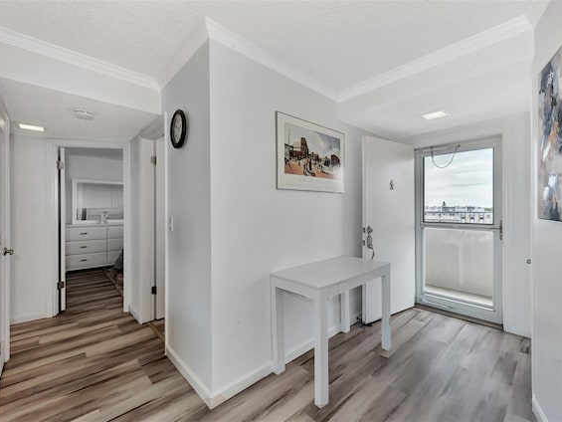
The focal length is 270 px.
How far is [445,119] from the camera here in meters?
2.59

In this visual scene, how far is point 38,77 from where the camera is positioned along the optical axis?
1.82m

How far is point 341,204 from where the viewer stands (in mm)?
2625

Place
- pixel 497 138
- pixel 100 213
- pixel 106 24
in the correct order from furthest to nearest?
pixel 100 213 > pixel 497 138 > pixel 106 24

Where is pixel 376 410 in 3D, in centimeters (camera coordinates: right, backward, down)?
(58, -159, 120)

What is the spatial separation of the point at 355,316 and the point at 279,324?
3.77 feet

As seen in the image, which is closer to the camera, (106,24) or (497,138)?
(106,24)

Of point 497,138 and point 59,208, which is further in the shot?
point 59,208

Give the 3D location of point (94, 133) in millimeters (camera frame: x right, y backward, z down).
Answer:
(-1924, -2884, -802)

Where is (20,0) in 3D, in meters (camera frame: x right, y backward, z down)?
(-1.36, -1.47, -1.10)

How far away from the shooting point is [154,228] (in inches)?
116

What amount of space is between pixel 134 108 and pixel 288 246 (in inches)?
65.4

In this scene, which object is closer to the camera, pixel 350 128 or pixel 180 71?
pixel 180 71

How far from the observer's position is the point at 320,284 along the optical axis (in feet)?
5.64

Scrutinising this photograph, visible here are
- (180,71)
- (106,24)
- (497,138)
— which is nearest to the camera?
(106,24)

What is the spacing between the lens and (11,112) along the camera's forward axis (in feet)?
7.47

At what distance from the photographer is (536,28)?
1.44 meters

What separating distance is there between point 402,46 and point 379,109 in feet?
2.00

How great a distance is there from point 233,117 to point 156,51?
740mm

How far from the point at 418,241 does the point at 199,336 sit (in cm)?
275

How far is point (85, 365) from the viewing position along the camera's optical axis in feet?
7.16

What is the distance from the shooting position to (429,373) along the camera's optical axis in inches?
75.0

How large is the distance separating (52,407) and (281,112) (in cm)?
246
